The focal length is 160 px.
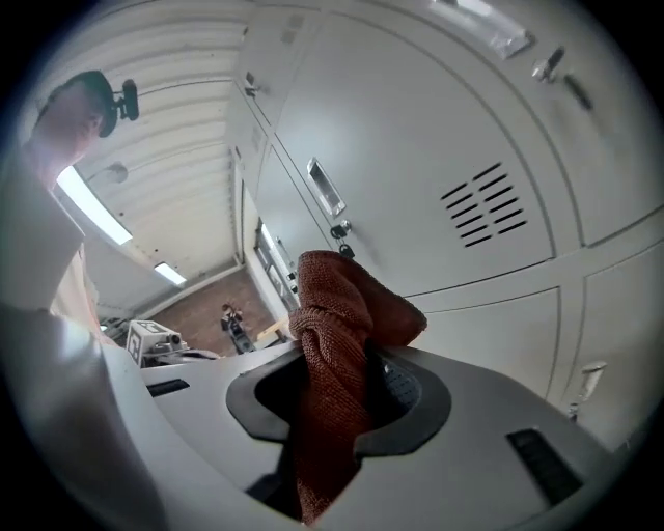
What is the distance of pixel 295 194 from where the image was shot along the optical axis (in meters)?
0.318

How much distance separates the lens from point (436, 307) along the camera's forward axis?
187 millimetres

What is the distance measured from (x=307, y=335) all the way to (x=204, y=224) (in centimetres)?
324.0

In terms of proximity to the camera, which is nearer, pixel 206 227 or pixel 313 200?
pixel 313 200

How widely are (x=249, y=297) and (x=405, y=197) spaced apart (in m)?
4.357

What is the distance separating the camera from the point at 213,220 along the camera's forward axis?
7.605 ft

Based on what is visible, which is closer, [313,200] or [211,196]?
[313,200]

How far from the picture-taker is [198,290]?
129.55 inches

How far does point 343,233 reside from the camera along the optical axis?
0.234 metres

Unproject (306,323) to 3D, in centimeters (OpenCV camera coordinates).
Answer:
(-1.7, 3.4, 8.6)

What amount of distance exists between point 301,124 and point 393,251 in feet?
0.861

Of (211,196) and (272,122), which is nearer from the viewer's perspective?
(272,122)

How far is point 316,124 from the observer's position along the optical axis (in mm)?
195

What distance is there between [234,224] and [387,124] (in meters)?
3.241

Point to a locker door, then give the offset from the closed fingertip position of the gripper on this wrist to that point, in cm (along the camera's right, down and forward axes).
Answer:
(435, 134), offset (10.0, -17.4, 0.1)

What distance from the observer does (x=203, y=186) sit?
1.648 meters

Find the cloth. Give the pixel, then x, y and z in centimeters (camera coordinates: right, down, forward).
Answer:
(343,302), at (0.5, 2.3, 8.9)

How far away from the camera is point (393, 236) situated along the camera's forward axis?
195 millimetres

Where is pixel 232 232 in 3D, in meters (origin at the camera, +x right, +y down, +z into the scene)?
(-2.195, -0.655, 2.960)
